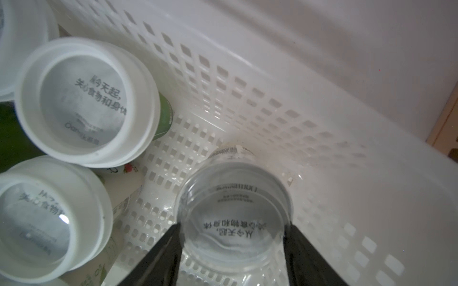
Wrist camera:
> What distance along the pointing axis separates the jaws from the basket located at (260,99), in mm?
Around 31 millimetres forward.
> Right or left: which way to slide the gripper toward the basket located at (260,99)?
Confirmed: right.
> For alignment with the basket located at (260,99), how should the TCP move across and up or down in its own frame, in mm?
You'd move 17 millimetres right and 67 millimetres up.
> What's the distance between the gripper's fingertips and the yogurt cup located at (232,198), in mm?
That's about 27 millimetres.
